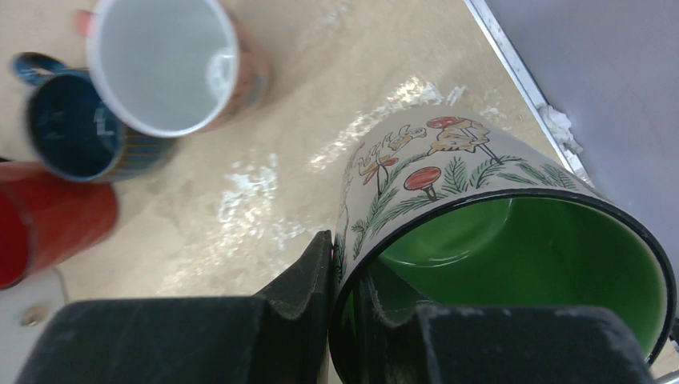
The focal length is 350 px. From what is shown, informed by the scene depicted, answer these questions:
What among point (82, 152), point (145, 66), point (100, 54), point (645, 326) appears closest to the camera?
point (645, 326)

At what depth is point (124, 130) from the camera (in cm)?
23.2

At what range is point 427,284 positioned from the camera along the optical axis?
0.175 metres

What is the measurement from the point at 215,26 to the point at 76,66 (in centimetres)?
15.0

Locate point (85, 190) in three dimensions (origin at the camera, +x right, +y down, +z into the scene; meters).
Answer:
(-0.211, -0.005, 0.278)

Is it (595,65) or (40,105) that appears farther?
(40,105)

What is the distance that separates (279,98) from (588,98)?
0.231m

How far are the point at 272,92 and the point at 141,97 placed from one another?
0.101 m

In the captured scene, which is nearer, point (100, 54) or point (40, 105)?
point (100, 54)

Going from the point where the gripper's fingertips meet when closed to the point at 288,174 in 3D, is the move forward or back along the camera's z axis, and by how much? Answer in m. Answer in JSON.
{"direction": "forward", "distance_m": 0.144}

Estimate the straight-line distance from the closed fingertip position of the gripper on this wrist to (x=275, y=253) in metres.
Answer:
0.174

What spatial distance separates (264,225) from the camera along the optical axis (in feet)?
1.000

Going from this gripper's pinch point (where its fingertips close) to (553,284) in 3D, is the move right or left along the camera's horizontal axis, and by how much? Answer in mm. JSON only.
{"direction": "right", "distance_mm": 86}

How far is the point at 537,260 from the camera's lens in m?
0.152

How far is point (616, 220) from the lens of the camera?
0.294 ft

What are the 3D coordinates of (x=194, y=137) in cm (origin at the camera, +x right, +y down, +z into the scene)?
(-12.8, -5.1, 29.4)

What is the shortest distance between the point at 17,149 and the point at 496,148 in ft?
1.320

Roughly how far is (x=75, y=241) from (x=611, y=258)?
0.336 meters

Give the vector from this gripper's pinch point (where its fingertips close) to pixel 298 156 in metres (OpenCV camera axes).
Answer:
(-0.038, -0.060, 0.140)

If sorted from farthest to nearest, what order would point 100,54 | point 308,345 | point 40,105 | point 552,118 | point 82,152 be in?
point 552,118 → point 82,152 → point 40,105 → point 100,54 → point 308,345

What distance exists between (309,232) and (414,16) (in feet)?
0.623

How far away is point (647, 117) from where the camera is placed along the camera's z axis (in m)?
0.204

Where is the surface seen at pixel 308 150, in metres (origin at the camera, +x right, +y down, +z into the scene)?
(-0.031, -0.038, 0.286)

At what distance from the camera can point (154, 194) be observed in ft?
1.011

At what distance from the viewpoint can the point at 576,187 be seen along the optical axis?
0.293 feet

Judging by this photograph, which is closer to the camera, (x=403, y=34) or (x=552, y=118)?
(x=403, y=34)

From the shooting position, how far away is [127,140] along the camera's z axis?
236 millimetres
